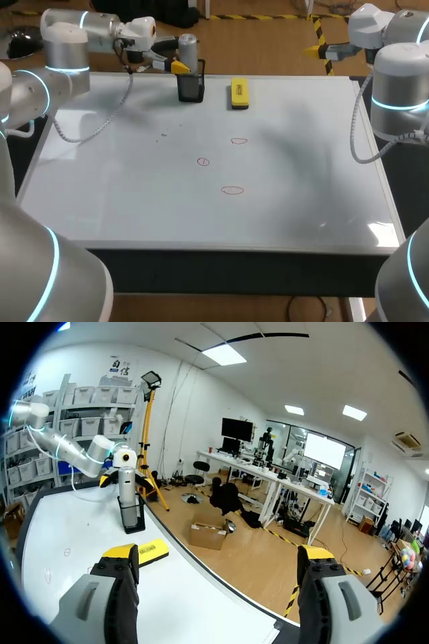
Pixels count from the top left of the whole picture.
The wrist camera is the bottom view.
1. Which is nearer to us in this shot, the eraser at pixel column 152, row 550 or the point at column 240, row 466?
the eraser at pixel column 152, row 550
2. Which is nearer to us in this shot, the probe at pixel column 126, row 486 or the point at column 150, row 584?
the point at column 150, row 584
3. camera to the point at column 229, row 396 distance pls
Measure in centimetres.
approx. 335.2 cm
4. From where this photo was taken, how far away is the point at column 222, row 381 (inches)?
approx. 117.0 in
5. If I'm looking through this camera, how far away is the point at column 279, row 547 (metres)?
approx. 1.553 m
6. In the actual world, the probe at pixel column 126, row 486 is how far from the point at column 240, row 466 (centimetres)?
approx. 177.5 cm
